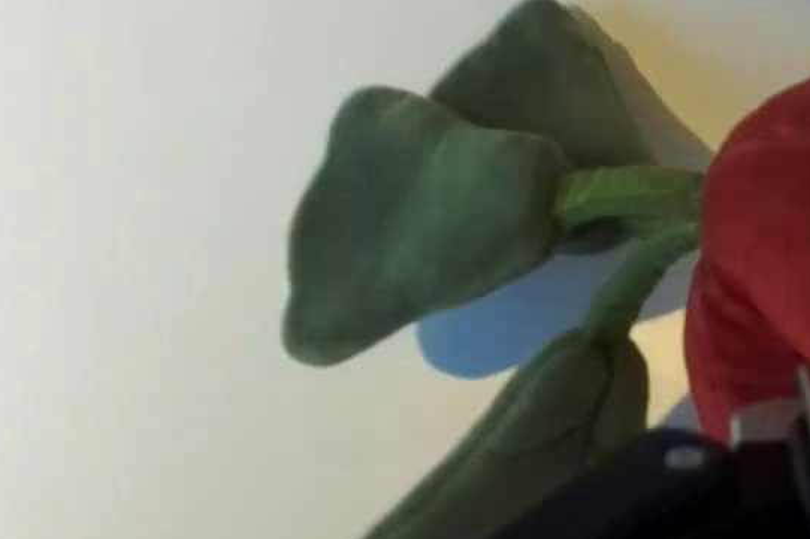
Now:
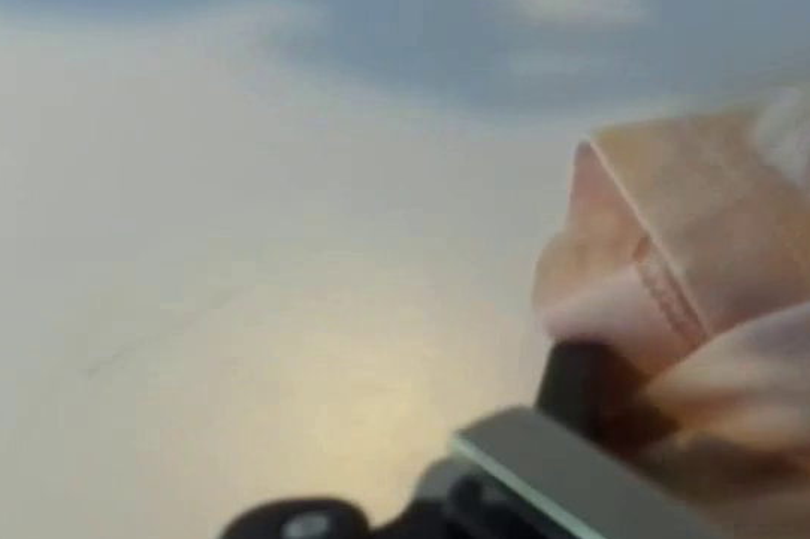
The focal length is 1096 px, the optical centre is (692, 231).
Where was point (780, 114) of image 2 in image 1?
out of view
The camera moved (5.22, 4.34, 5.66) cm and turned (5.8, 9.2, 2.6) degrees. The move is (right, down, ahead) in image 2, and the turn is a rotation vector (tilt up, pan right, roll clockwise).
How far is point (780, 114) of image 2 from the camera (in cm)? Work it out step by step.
Match in image 1: out of view, so can't triangulate
Depth by eye: about 17.2 cm
